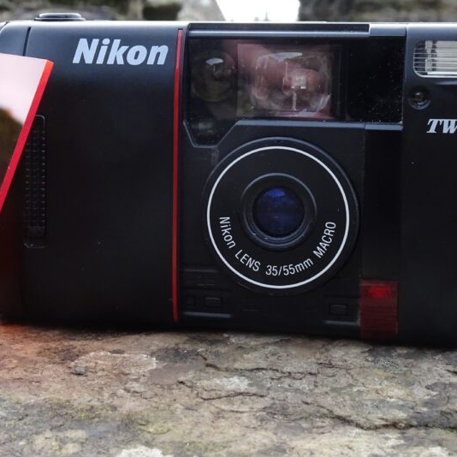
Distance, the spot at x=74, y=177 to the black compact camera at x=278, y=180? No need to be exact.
Approx. 5 cm.
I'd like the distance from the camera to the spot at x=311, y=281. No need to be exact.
Approx. 26 cm.
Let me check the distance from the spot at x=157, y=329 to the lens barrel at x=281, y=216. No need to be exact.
Approx. 4 cm.
